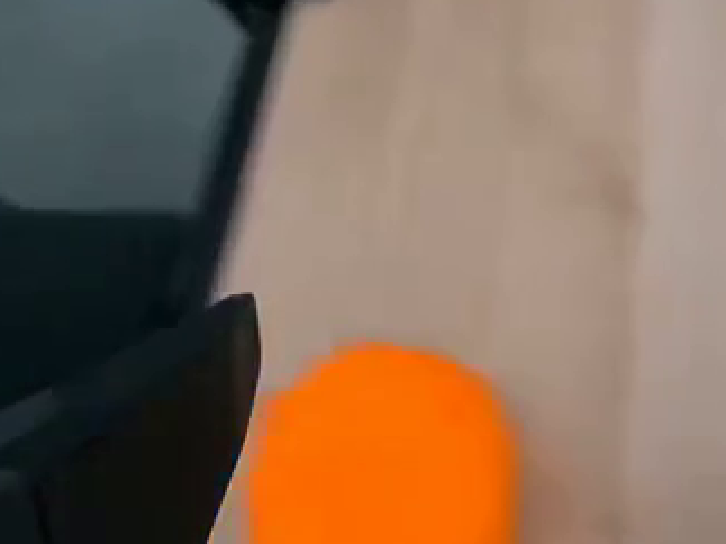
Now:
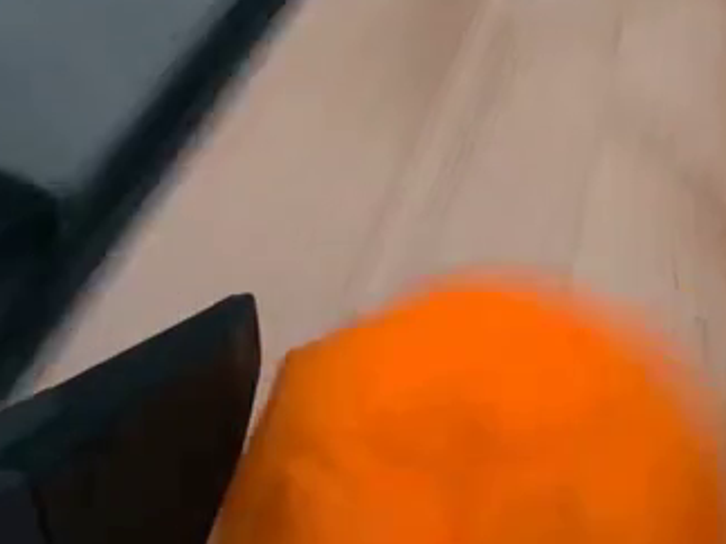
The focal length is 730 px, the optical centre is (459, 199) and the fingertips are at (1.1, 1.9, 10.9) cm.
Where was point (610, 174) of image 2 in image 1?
[521, 158]
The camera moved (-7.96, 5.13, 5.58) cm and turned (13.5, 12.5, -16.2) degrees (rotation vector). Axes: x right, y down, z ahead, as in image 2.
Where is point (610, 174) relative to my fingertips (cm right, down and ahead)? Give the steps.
Match in image 1: (521, 158)
Lens distortion: small
Without the rotation = (521, 158) rotated by (-13.5, -12.5, 16.2) degrees = (347, 327)
Parallax in x = 347 - 610 = -263 px
Pixels from centre = 347 - 459 = -112 px
Depth = (focal length · move right - pixels from centre · move ahead) / parallax = (730 · (-7.96) - (-112) · 5.58) / (-263) = (-5810.8 - (-624.96)) / (-263) = -5185.84 / (-263) = 19.7 cm
Right of the camera = (x - centre x) · depth / focal length = (610 - 459) · 19.7 / 730 = 4.1 cm
Down from the camera = (y - centre y) · depth / focal length = (174 - 199) · 19.7 / 730 = -0.7 cm
From the fingertips = (right, down, depth) - fingertips = (4.1, -0.7, 19.7) - (1.1, 1.9, 10.9) = (3.0, -2.6, 8.8) cm
If I closed now, would that point be between the fingertips? no
